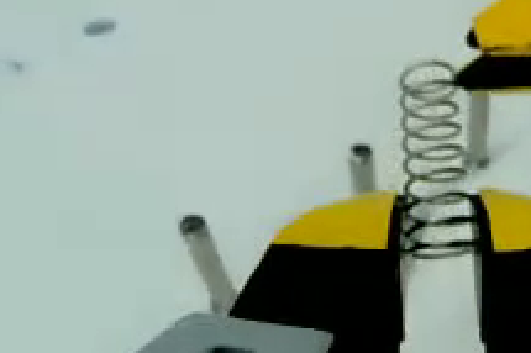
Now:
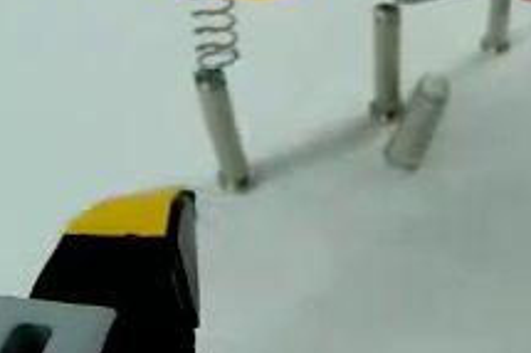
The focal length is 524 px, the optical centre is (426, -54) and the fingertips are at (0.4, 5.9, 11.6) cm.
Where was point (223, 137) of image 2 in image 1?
[212, 279]
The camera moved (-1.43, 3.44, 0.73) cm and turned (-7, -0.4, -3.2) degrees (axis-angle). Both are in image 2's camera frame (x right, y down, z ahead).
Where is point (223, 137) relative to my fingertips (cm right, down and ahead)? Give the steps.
Match in image 1: (212, 279)
Lens distortion: too large to triangulate
Depth ≈ 17.6 cm
Right of the camera ≈ -7.6 cm
Down from the camera ≈ 7.1 cm
Offset = (right, down, depth) - fingertips = (-7.6, 7.1, 17.6) - (0.4, 5.9, 11.6) = (-8.0, 1.2, 6.0) cm
Between the fingers? no
